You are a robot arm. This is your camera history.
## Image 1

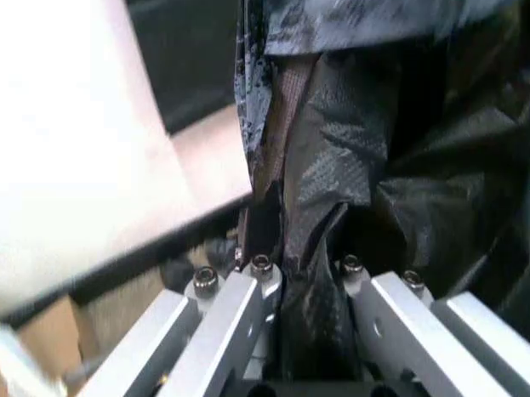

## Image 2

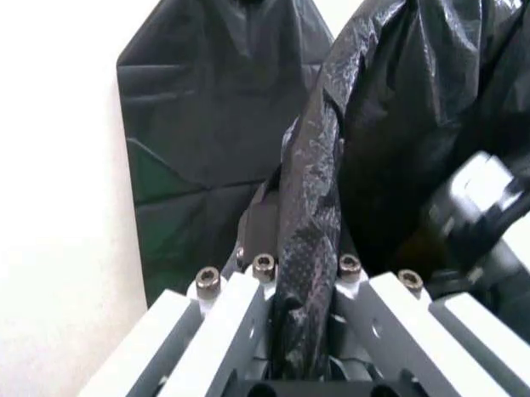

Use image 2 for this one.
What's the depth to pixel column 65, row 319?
Roughly 34.9 centimeters.
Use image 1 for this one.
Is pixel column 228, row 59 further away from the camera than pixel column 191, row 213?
No.
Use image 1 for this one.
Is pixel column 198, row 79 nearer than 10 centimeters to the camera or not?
No.
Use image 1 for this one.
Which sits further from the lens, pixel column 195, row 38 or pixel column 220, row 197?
Pixel column 220, row 197.
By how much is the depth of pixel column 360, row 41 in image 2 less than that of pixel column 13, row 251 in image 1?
22.6 centimeters.
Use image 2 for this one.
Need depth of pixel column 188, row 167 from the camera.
Roughly 34.7 centimeters.
